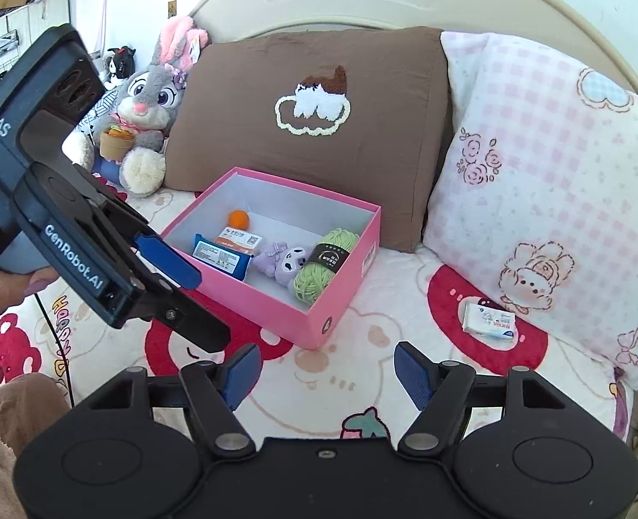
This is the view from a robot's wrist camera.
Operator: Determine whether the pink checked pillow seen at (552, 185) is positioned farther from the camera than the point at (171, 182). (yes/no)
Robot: no
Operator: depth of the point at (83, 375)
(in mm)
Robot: 388 mm or so.
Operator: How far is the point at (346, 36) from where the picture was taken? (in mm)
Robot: 427 mm, roughly.
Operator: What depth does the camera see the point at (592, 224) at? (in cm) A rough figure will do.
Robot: About 30 cm from the camera.
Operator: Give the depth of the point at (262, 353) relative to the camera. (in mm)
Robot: Around 432 mm.
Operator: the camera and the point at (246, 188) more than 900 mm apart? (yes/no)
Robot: no
